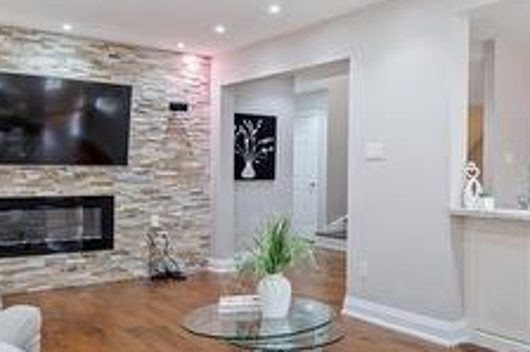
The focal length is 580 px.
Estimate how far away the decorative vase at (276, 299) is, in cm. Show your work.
Edge pixels: (274, 273), (274, 320)
True size ≈ 23.5 cm
Size in the image = 320 - 273 = 47 px
Depth = focal length × true size / size in the image = 580 × 23.5 / 47 = 290.0 cm
